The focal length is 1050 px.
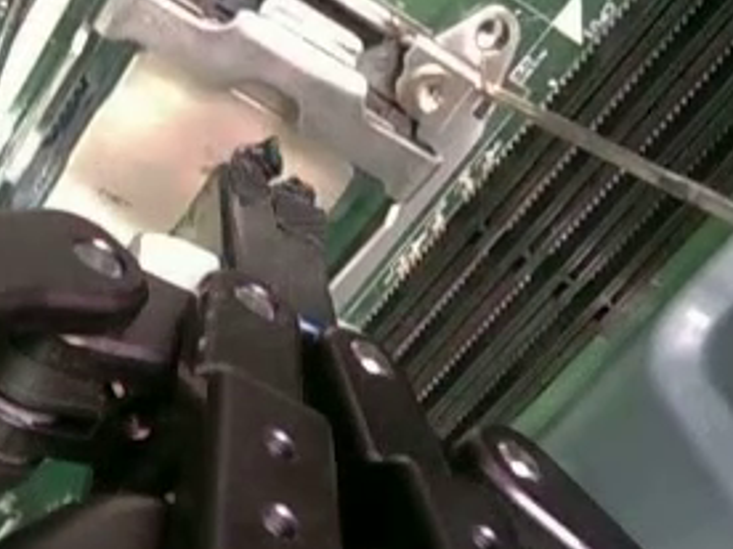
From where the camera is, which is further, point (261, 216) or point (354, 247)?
point (354, 247)

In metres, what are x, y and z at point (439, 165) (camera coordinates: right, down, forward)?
(0.011, -0.017, 0.171)

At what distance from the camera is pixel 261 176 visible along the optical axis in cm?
16.1

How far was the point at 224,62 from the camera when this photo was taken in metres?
0.157

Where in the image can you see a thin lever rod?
(654, 181)

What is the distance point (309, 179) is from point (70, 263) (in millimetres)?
73

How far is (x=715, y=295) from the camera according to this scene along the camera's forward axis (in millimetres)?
209

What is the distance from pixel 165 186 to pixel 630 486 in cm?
10.0

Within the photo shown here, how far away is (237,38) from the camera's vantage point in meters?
0.155

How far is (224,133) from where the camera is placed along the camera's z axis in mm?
168

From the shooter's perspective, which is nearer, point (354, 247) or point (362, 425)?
point (362, 425)

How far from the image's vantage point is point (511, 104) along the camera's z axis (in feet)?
0.552

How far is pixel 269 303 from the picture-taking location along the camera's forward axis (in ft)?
0.423

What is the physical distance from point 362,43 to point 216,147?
2.8cm

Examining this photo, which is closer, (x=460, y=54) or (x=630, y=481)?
(x=460, y=54)

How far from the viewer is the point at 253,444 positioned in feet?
0.300

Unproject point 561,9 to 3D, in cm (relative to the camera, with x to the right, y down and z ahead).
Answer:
(3.1, -4.3, 17.8)
